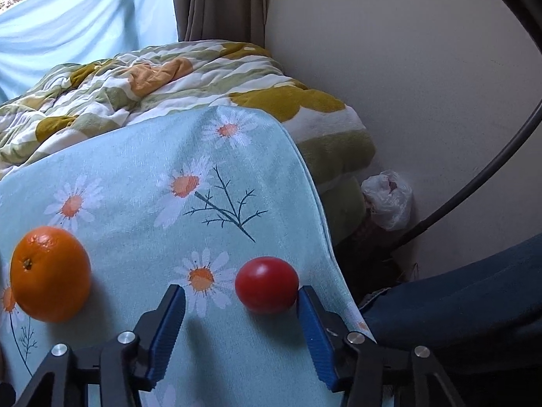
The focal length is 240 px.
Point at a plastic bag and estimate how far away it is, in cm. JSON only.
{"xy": [388, 198], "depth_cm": 51.8}
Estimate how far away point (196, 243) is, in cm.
15.1
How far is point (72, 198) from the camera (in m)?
0.17
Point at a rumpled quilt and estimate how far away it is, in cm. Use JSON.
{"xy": [144, 81], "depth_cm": 57.0}
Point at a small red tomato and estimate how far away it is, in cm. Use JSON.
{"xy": [266, 285], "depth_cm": 11.1}
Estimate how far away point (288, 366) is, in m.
0.12
